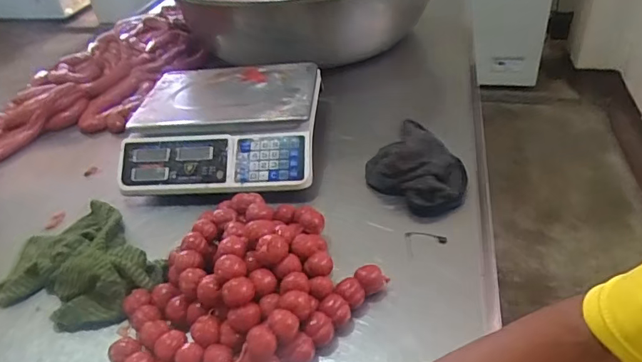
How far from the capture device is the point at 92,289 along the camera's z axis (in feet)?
1.97

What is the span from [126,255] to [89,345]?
4.56 inches

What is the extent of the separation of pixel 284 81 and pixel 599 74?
6.963 ft

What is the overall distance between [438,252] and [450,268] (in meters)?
0.03

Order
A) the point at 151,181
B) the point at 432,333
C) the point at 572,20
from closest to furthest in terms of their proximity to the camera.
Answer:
1. the point at 432,333
2. the point at 151,181
3. the point at 572,20

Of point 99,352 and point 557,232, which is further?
point 557,232

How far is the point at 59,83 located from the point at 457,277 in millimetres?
938

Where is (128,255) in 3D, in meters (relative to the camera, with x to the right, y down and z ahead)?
(-0.257, 0.100, 0.632)

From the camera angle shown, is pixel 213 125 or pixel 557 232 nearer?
pixel 213 125

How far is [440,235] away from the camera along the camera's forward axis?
68.3cm

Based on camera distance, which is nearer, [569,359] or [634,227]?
[569,359]

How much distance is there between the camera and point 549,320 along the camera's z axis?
345 millimetres

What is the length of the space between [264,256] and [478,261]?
0.29m

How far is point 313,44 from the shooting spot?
1179 millimetres

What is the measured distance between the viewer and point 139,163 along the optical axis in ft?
2.58

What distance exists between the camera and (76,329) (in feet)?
1.98

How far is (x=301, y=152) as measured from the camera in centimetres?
76.6

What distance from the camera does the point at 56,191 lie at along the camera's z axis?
816 millimetres

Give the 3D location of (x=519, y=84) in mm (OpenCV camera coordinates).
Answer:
(1002, -487, 2390)

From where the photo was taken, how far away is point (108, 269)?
0.61 m

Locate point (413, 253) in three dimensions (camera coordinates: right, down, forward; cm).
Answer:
(13.0, 10.2, 66.2)

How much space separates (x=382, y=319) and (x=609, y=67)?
2467mm

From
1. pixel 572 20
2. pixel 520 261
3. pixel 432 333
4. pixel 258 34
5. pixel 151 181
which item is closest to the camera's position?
pixel 432 333
